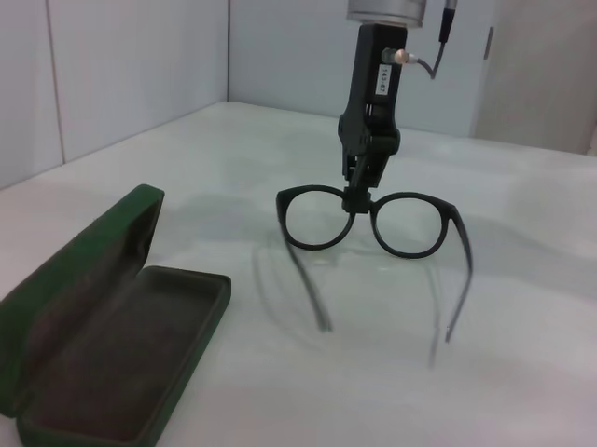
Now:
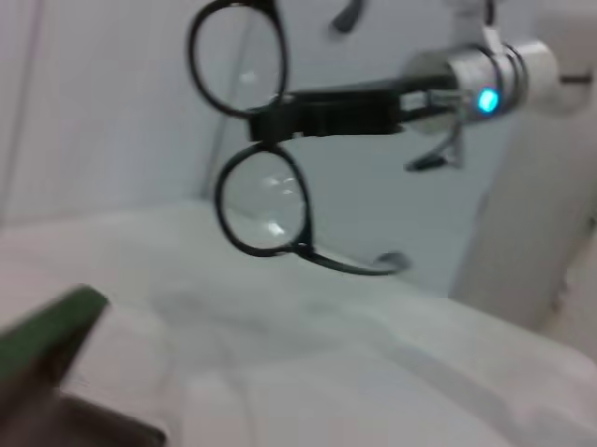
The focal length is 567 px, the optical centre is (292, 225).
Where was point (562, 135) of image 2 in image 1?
out of view
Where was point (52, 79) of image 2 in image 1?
[65, 21]
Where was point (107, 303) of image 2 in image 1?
[161, 192]
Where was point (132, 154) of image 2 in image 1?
[152, 71]
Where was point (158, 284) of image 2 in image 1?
[202, 178]
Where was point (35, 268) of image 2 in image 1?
[102, 186]
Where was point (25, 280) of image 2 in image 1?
[97, 197]
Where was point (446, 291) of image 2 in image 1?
[467, 128]
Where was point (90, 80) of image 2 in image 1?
[96, 13]
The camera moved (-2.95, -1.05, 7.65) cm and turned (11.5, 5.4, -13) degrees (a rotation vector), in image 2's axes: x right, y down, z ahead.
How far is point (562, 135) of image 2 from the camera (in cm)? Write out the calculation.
Match in image 1: out of view, so can't triangulate
Depth by eye ~ 149.8 cm
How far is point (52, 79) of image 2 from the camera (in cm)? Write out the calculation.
Match in image 1: (65, 21)
Lens distortion: small
With the camera's turn undone = (65, 21) rotated by (-11.5, -5.4, 13) degrees = (55, 87)
Parallax in y = 87 - 79 = 8 px, too small to triangulate
Depth by eye ~ 51.3 cm
